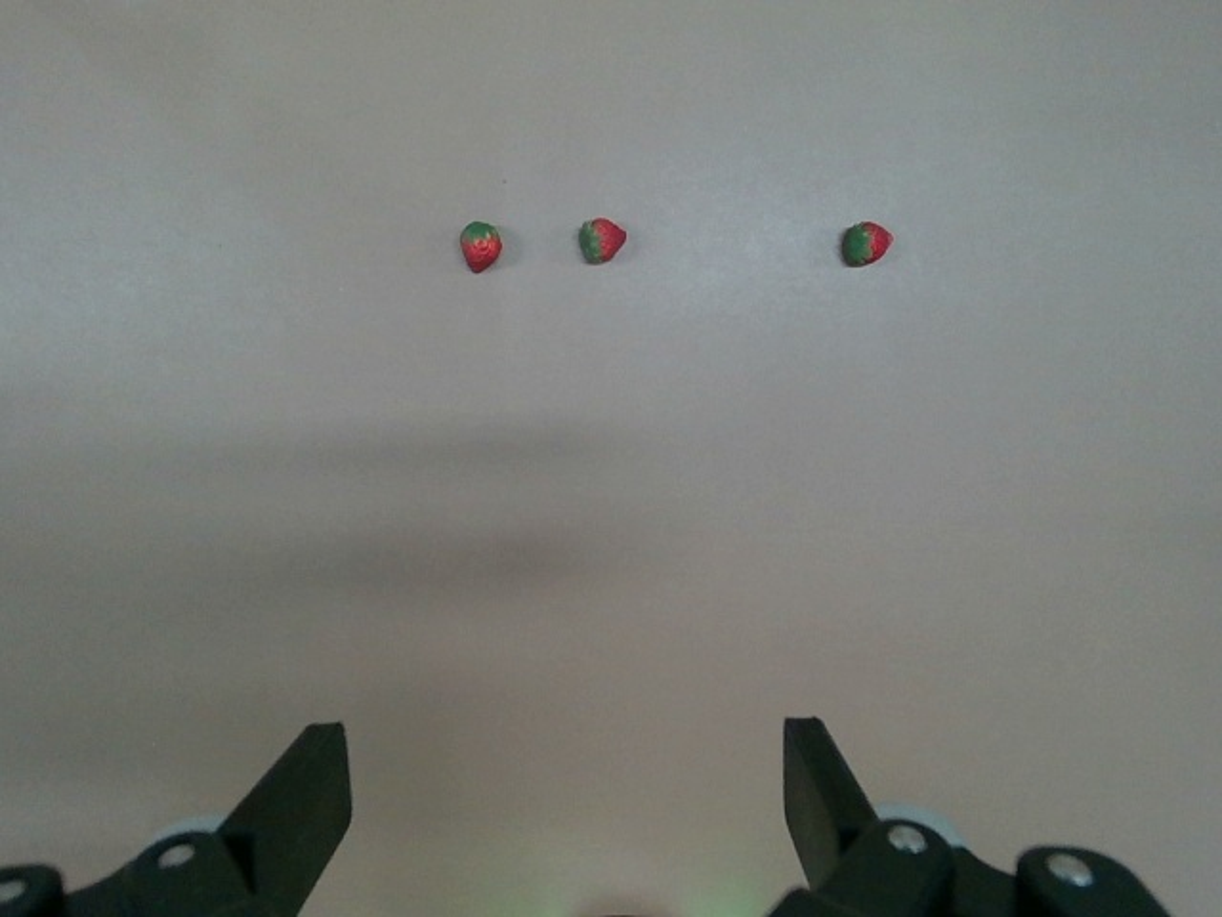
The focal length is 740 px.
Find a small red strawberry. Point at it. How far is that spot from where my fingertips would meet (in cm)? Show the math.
Where the fingertips would meet: at (566, 730), depth: about 16.4 cm
Small red strawberry: at (482, 239), depth: about 56.2 cm
Ahead = object depth - fingertip depth = 56.2 - 16.4 = 39.8 cm
Right of the fingertips: about -9.1 cm
Down from the fingertips: about -22.9 cm
Straight-line distance = sqrt(ahead^2 + right^2 + down^2) = sqrt(39.8^2 + (-9.1)^2 + (-22.9)^2) = 46.8 cm
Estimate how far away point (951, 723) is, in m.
0.65
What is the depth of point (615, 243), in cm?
56.6
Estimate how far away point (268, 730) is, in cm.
67.0
